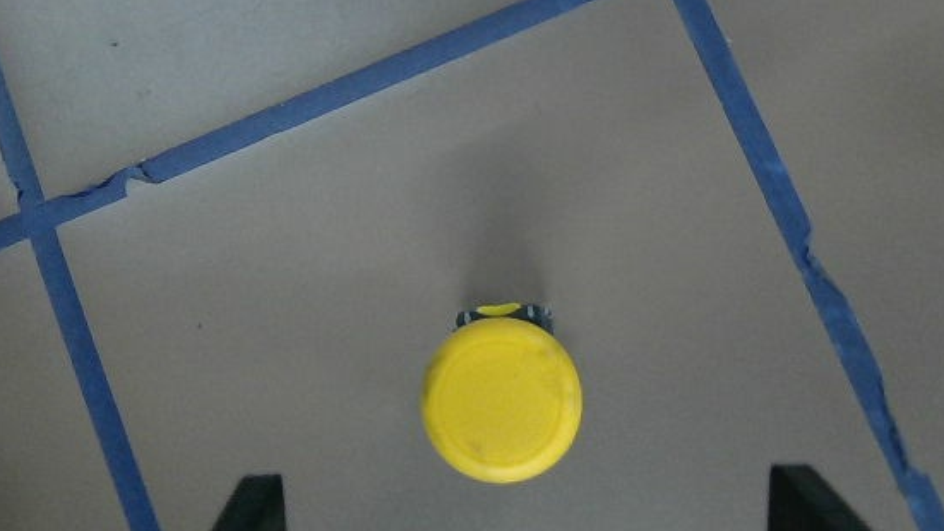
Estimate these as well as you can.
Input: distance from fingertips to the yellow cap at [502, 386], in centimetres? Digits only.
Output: 3.5
